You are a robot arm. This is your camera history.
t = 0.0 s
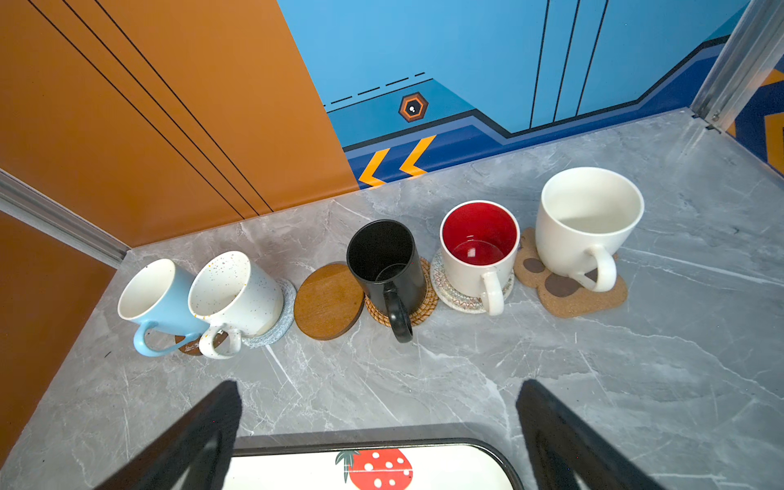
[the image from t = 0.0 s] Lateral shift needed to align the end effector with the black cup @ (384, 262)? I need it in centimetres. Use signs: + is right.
0.7

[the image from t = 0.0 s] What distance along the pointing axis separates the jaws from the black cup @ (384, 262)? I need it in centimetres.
26.8

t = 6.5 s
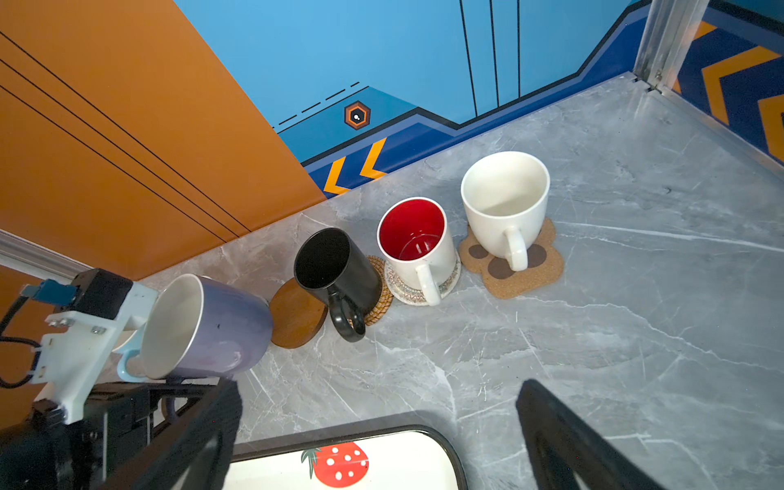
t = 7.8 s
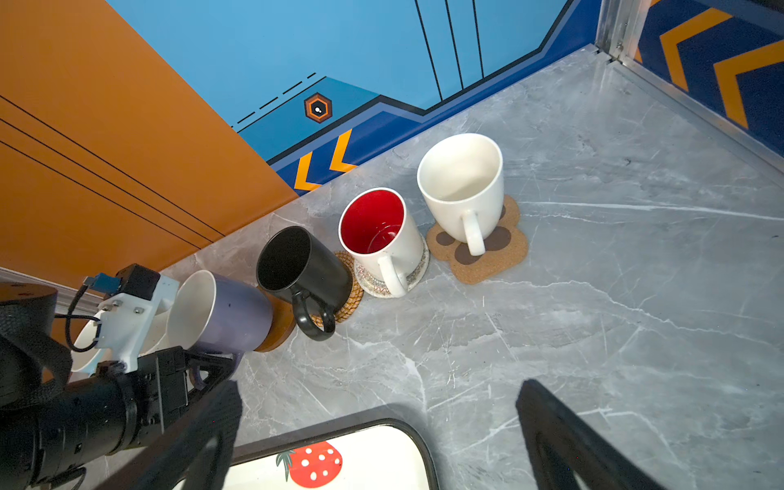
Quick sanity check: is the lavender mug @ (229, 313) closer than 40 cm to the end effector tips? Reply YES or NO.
YES

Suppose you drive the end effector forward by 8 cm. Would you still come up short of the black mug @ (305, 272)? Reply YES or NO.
YES

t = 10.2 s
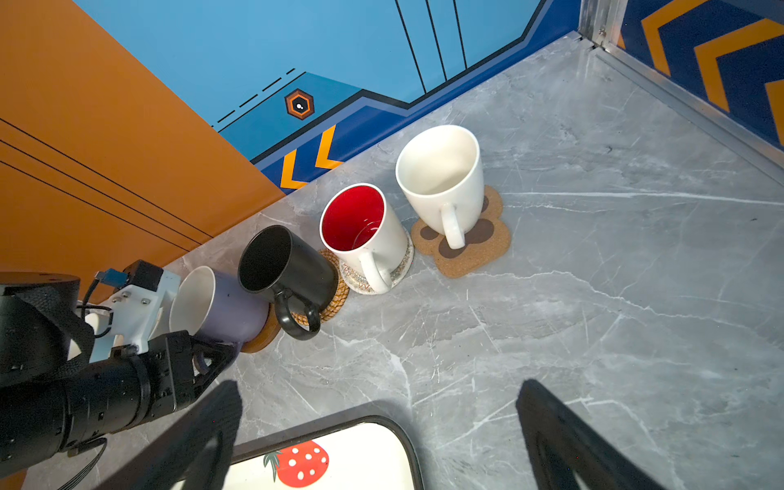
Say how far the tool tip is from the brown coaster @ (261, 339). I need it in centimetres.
35.2

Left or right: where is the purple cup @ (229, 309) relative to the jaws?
left

